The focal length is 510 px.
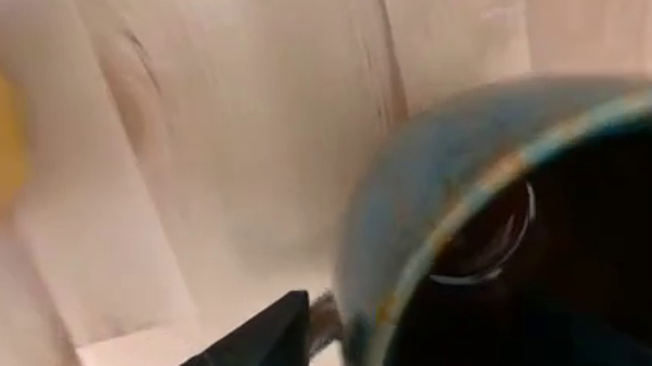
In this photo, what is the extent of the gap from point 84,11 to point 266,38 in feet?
0.175

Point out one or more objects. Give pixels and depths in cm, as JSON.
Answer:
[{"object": "dark mug", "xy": [608, 281], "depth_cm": 15.2}]

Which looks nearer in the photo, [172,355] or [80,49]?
[80,49]

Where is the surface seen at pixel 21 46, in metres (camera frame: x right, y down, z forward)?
(-0.090, -0.040, 0.162)

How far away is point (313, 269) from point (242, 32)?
3.28 inches

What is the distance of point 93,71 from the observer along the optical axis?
0.540 ft

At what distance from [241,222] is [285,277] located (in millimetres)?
26

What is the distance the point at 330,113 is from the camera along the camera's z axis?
0.173 metres

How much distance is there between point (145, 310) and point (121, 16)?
0.097 meters

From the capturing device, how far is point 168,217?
0.578 feet

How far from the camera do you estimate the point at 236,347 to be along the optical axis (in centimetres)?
7.6

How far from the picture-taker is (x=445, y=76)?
172 mm

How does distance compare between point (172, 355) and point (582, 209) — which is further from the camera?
point (172, 355)

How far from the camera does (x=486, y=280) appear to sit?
183 mm

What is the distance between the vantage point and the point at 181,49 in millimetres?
165

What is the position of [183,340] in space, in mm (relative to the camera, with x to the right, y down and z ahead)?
(-52, 58, 187)

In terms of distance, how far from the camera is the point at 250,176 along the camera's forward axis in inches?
6.90
